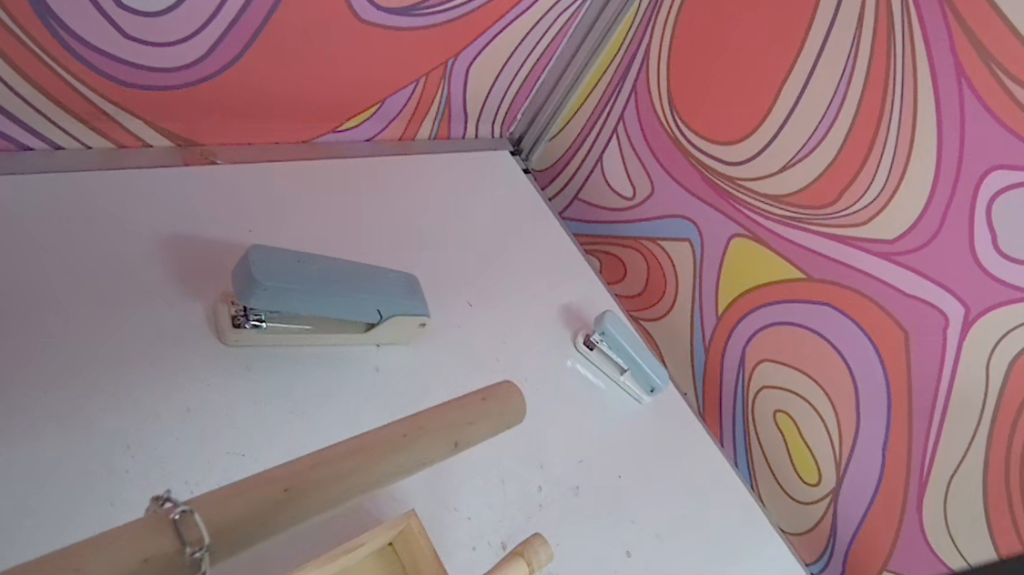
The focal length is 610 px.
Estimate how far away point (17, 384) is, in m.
0.350
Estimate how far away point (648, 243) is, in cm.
78.4
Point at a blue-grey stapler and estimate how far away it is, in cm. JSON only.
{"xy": [305, 298], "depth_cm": 43.3}
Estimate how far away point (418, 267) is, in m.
0.582
